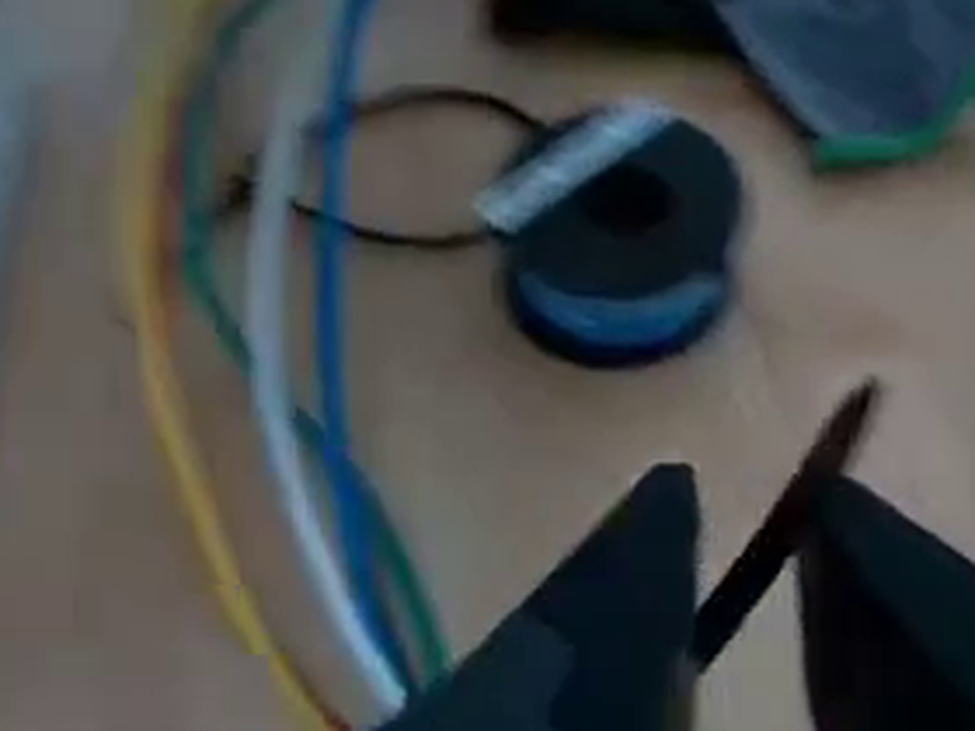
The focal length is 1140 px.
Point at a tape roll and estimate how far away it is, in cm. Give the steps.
Position in the image: (618, 255)
Edge pixels: (531, 336), (741, 187)
Span in the image = sqrt((741 - 531)**2 + (336 - 187)**2) = 257 px
True span ~ 7.1 cm
Depth = focal length * true span / span in the image = 1140 * 7.1 / 257 = 31.5 cm
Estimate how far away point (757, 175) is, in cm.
36.4
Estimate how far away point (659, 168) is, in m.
0.315
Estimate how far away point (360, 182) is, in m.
0.353
